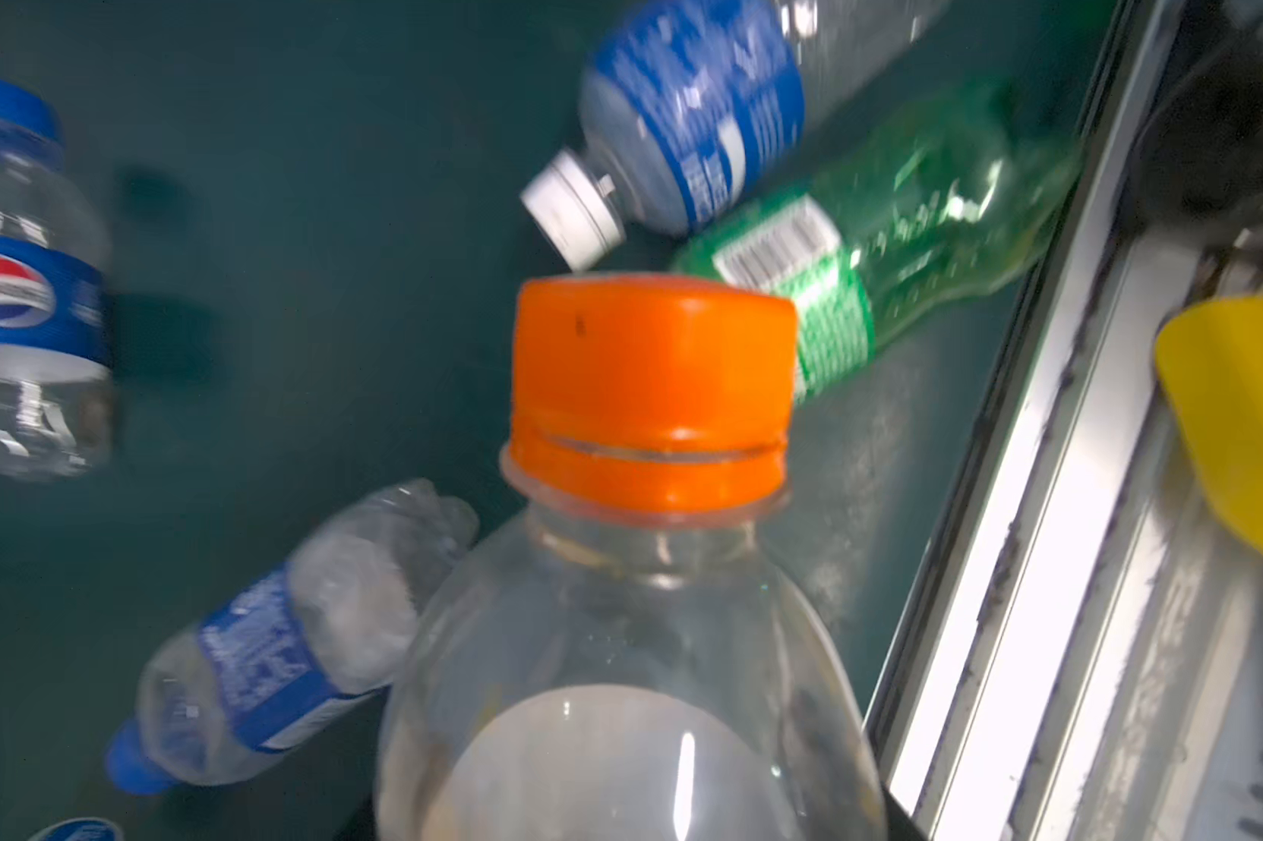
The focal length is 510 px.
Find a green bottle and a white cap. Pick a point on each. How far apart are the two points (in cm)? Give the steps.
Green bottle: at (920, 222), depth ~ 15.1 cm
White cap: at (565, 203), depth ~ 15.6 cm
Difference in the image plane ~ 10.6 cm
Depth difference = 15.6 - 15.1 = 0.5 cm
Straight-line distance = sqrt(difference in the image plane**2 + depth difference**2) = sqrt(10.6**2 + 0.5**2) = 10.6 cm
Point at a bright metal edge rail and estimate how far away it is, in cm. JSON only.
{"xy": [980, 542], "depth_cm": 17.3}
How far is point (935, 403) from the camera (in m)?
0.178
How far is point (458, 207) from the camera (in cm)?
20.2
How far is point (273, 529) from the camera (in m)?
0.206
